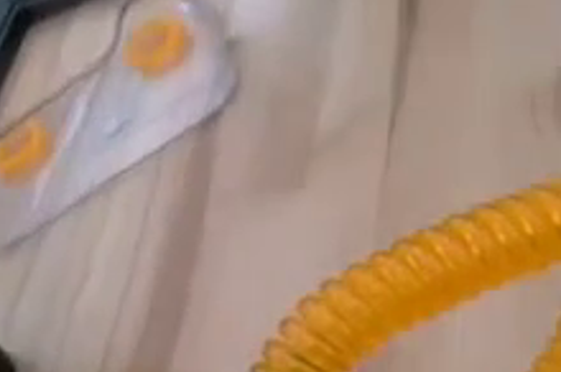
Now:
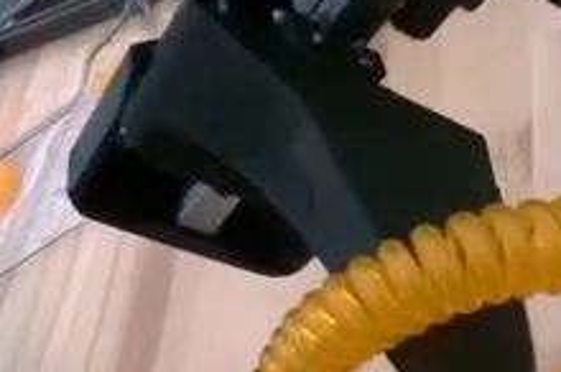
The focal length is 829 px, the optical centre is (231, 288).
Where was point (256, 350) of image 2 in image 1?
[284, 299]
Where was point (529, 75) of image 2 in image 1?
out of view
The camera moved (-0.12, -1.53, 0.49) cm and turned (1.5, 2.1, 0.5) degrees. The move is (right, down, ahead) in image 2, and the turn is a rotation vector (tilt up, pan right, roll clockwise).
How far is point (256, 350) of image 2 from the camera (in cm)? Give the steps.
In image 1: (284, 299)
Lens distortion: small
Without the rotation = (284, 299) rotated by (-1.5, -2.1, -0.5) degrees = (254, 320)
Shift in y = 320 - 350 = -30 px
Pixels from centre = 320 - 288 = 32 px
Depth = (focal length * move down - pixels from centre * move ahead) / shift = (829 * (-1.53) - 32 * 0.49) / (-30) = (-1268.37 - 15.68) / (-30) = -1284.05 / (-30) = 42.8 cm
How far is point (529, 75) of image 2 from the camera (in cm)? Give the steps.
In image 1: out of view, so can't triangulate
Estimated depth ≈ 43.3 cm
